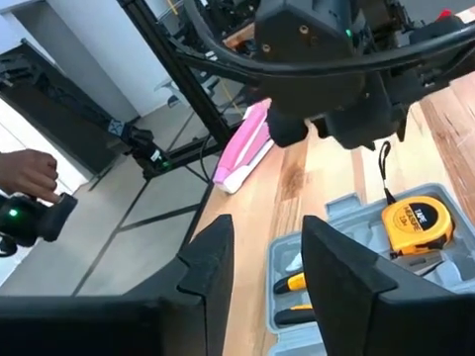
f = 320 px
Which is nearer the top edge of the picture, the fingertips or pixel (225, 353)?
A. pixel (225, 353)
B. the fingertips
B
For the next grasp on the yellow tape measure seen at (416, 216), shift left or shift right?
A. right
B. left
A
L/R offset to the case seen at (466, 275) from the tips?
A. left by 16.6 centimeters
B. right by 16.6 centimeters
B
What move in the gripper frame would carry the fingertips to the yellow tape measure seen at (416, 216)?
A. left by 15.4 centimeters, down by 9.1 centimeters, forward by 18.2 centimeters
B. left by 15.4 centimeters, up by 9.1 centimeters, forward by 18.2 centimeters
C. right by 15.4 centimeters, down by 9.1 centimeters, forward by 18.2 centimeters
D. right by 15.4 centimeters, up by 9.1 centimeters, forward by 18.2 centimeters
C
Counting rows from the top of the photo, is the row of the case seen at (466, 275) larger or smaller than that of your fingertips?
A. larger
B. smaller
A
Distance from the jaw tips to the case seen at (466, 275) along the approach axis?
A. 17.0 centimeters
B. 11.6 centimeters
B
